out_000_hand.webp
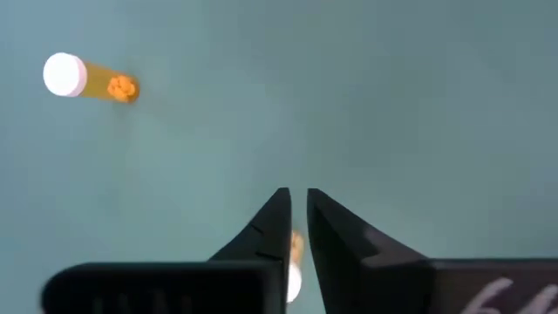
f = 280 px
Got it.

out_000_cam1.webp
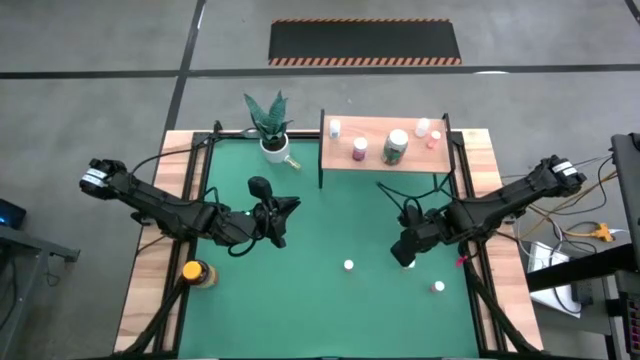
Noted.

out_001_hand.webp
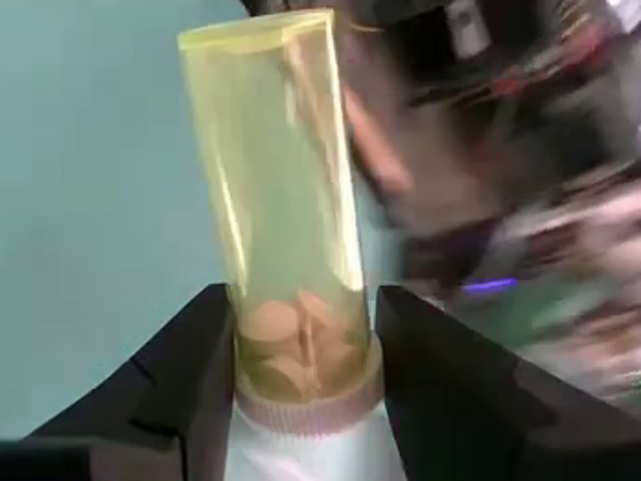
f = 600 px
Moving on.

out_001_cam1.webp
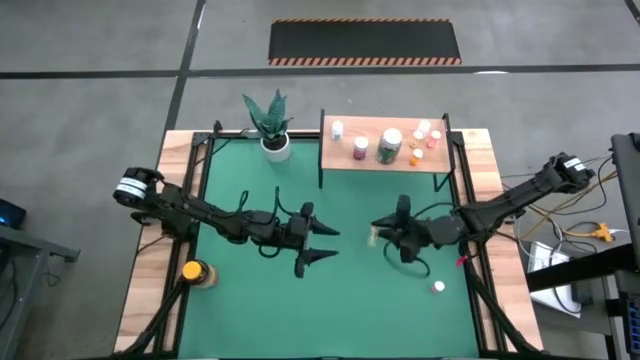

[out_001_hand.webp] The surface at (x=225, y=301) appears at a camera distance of 0.095 m.
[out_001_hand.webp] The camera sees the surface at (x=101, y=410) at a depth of 0.062 m.
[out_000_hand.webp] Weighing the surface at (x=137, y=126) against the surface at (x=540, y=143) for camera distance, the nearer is the surface at (x=540, y=143).
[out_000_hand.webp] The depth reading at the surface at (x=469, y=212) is 0.186 m.
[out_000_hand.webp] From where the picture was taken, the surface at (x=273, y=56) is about 0.205 m away.
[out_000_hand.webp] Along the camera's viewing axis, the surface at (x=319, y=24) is 0.198 m out.
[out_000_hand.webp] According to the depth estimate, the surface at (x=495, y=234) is 0.184 m from the camera.
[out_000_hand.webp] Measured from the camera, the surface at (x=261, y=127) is 0.210 m away.
